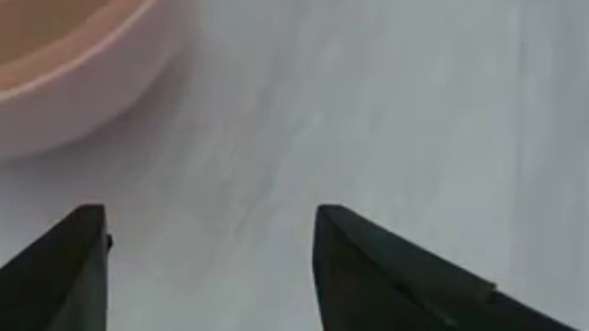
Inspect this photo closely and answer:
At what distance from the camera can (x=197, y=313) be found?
0.921 feet

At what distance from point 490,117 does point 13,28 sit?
0.219m

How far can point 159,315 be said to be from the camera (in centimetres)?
28.0

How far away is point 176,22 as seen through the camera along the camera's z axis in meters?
0.262

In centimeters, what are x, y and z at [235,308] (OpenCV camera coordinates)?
(-2.5, 5.8, 28.2)

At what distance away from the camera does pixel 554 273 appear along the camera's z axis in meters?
0.289

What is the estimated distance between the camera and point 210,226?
298mm

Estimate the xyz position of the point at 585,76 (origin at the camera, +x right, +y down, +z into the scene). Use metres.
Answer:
(0.126, -0.040, 0.330)

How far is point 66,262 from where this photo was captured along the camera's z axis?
80 mm

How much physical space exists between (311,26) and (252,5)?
3.4 cm

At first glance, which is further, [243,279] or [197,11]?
[197,11]

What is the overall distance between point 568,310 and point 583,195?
0.163 ft

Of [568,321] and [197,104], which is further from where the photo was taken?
[197,104]

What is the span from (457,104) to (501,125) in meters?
0.020

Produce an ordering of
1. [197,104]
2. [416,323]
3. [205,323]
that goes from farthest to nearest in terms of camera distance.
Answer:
[197,104] > [205,323] > [416,323]

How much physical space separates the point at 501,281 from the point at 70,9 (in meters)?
0.217

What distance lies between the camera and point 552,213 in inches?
11.81

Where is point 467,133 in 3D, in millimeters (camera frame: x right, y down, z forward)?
(73, -14, 318)

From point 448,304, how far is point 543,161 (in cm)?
24.9

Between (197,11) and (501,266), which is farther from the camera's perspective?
(197,11)

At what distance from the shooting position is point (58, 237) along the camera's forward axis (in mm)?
88

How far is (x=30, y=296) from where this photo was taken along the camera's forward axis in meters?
0.070

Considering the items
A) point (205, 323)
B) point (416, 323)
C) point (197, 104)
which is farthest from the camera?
point (197, 104)
